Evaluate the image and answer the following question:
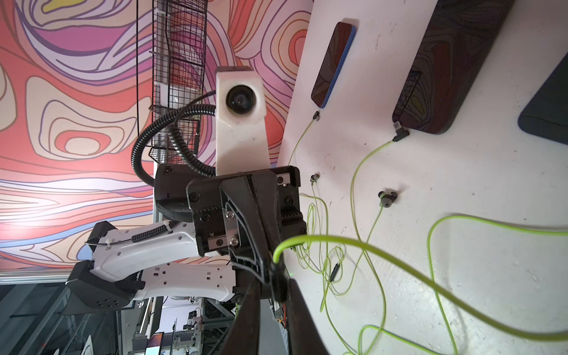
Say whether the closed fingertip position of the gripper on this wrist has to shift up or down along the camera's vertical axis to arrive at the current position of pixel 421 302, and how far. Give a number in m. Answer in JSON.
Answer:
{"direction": "down", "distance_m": 0.078}

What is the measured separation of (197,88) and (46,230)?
63.5 cm

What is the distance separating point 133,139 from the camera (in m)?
0.594

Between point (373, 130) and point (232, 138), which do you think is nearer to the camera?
point (232, 138)

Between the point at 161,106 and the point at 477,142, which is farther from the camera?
the point at 161,106

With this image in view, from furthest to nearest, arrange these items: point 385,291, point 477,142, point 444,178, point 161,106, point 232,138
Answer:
point 161,106
point 385,291
point 444,178
point 477,142
point 232,138

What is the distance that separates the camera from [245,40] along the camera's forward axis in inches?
23.12

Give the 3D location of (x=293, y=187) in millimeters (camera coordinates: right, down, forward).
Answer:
(20, 10, 202)

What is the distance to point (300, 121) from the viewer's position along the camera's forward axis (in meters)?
0.558

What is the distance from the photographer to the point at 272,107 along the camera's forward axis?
0.672m

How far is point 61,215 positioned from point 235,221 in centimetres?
78.7

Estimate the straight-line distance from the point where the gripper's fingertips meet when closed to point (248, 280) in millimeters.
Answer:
434

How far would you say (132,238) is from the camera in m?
0.297

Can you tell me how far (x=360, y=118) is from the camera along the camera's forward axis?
13.30 inches

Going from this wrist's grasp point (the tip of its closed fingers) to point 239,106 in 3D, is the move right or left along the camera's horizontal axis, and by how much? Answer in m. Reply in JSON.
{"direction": "left", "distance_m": 0.027}

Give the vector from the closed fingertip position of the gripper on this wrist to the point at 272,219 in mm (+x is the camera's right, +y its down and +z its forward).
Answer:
(-2, -27, 28)

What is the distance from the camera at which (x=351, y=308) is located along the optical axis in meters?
0.313

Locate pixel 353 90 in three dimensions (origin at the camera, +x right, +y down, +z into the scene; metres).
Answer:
(0.144, -0.146, 0.359)

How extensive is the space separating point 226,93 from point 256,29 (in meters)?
0.562

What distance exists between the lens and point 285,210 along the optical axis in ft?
0.655

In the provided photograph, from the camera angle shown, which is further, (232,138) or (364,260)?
(364,260)

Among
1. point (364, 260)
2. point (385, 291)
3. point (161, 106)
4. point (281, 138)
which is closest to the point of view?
point (385, 291)

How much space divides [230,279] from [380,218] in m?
0.358

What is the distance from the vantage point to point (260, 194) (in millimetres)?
142

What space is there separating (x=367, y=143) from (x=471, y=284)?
0.199m

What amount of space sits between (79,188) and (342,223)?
2.492 ft

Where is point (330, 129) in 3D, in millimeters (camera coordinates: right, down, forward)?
(117, -93, 415)
